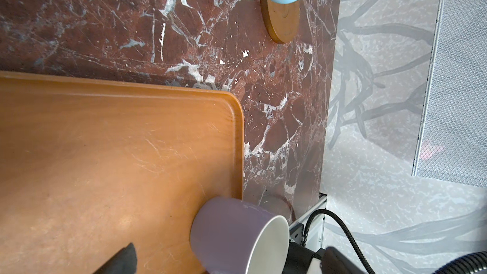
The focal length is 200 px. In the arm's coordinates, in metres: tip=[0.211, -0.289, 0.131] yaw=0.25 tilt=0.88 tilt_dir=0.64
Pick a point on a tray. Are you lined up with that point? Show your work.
Tray: pixel (88, 165)
Spot straight below the gripper: (124, 192)
Offset right in the picture ~ -0.024 m
Offset up in the picture ~ 0.028 m
Picture right, in the arm's axes = (cos(yaw), sin(yaw)) = (cos(0.25), sin(0.25)) = (0.969, 0.247)
Picture up, in the arm's axes = (-sin(yaw), cos(yaw)) = (-0.247, 0.969)
Move = offset right * picture right + offset up * picture up = -0.024 * (0.969, 0.247) + 0.028 * (-0.247, 0.969) = (-0.030, 0.021) m
Goal = tip + move = (0.211, -0.289) + (-0.030, 0.021) = (0.181, -0.268) m
Length of the move = sqrt((-0.030)**2 + 0.021**2) = 0.037 m
Lined up (within 0.02 m)? 0.037 >= 0.02, so no
